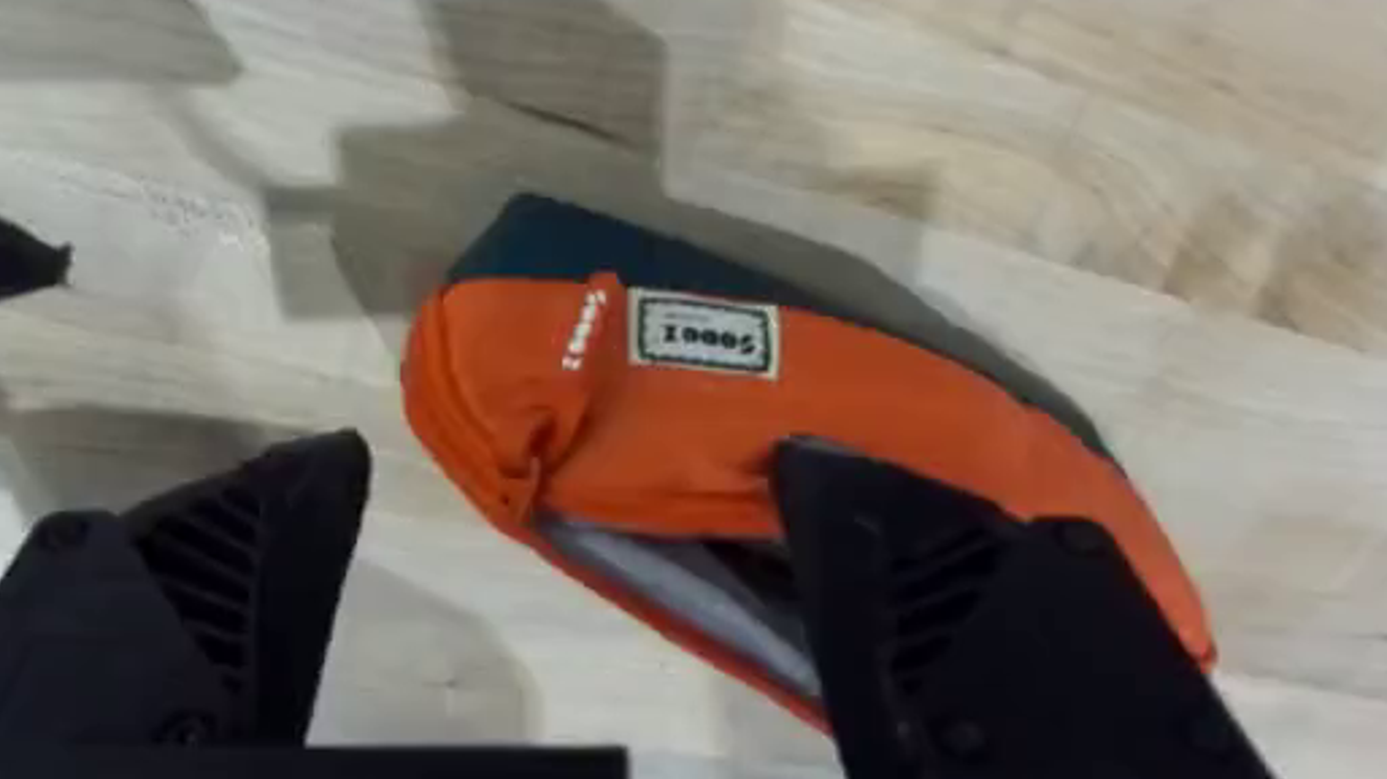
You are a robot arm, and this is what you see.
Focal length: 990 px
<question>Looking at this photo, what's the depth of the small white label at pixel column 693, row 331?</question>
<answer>~238 mm.</answer>
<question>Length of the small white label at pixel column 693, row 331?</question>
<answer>~37 mm.</answer>
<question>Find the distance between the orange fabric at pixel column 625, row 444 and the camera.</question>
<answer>~213 mm.</answer>
